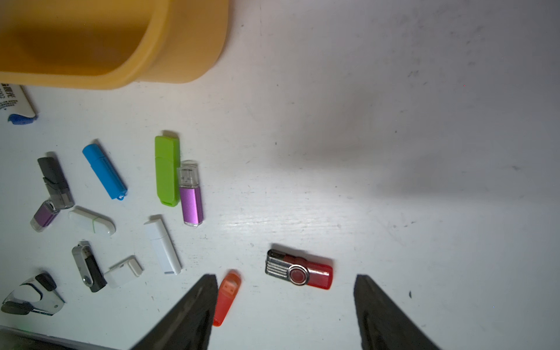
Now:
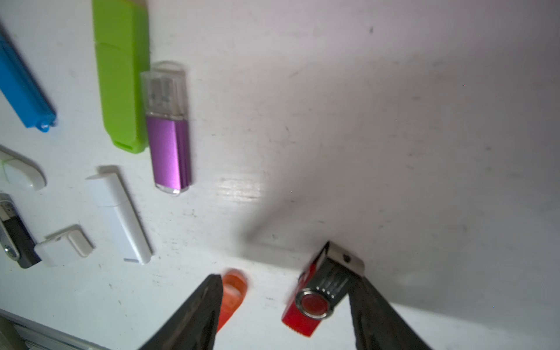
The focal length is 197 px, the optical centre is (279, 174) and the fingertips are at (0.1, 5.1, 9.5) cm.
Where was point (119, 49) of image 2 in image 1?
[166, 159]
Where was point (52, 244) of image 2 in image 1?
[117, 270]
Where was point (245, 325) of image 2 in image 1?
[243, 310]
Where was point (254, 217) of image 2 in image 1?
[239, 234]
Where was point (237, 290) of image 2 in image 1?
[235, 283]
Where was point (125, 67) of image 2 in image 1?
[170, 167]
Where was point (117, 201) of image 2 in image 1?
[161, 235]
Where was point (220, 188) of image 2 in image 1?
[220, 220]
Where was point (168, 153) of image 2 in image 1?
[191, 204]
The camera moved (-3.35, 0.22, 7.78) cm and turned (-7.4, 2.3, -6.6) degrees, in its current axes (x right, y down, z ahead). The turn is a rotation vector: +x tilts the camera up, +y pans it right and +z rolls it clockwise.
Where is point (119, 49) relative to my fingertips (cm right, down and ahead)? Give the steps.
In image 1: (166, 159)
Lens distortion: small, but non-square pixels can throw off triangulation
Estimated depth ≈ 7.6 cm
Right of the camera ≈ -6.2 cm
Down from the camera ≈ -4.5 cm
From the fingertips = (right, down, depth) - fingertips = (-6.2, -4.5, 7.6) - (0.1, 5.1, 9.5) = (-6.3, -9.6, -1.9) cm
Is that point where the fingertips would close? no
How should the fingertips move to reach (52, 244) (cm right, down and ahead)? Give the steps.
In image 1: (117, 270)
Lens distortion: small
Corrected for the turn = (117, 270) rotated by (7.4, -2.3, 6.6) degrees = (103, 224)
Shift in x = 103 - 52 = 51 px
Pixels from centre = 103 - 279 = -176 px
Depth = (focal length × move right - pixels from centre × move ahead) / shift = (197 × (-3.35) - (-176) × 7.78) / 51 = (-659.95 - (-1369.28)) / 51 = 709.33 / 51 = 13.9 cm
Right of the camera ≈ -16.1 cm
Down from the camera ≈ 4.6 cm
From the fingertips = (right, down, depth) - fingertips = (-16.1, 4.6, 13.9) - (0.1, 5.1, 9.5) = (-16.2, -0.5, 4.4) cm
Is that point where the fingertips would close? no
